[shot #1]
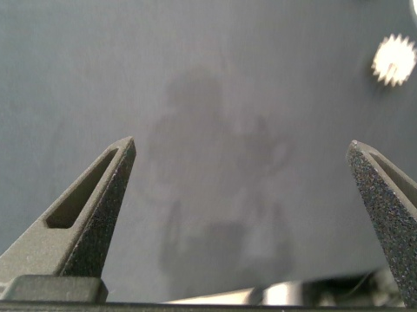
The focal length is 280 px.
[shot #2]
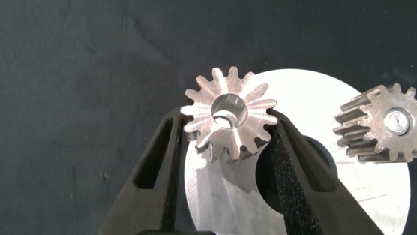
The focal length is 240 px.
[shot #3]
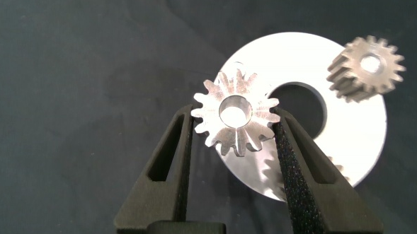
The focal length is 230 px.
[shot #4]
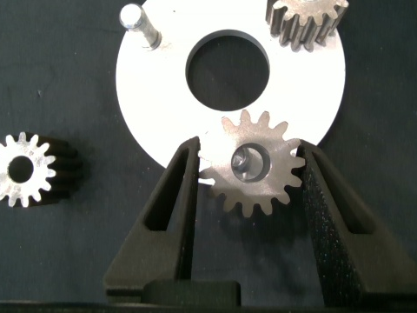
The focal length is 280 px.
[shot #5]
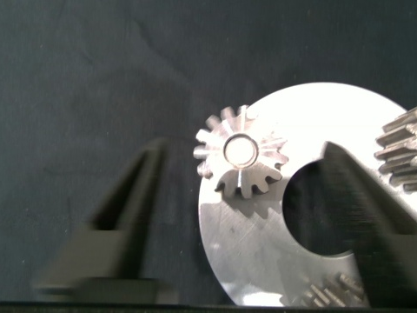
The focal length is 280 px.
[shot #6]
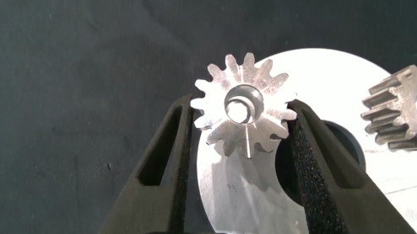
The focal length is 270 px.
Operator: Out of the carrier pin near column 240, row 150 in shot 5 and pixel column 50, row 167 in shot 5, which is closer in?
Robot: the carrier pin near column 240, row 150 in shot 5
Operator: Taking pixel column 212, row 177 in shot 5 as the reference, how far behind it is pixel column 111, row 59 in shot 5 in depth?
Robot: 5.6 cm
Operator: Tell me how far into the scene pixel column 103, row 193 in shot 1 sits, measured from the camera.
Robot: 9.1 cm
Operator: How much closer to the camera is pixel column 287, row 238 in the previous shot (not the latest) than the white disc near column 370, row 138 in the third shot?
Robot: 2.9 cm
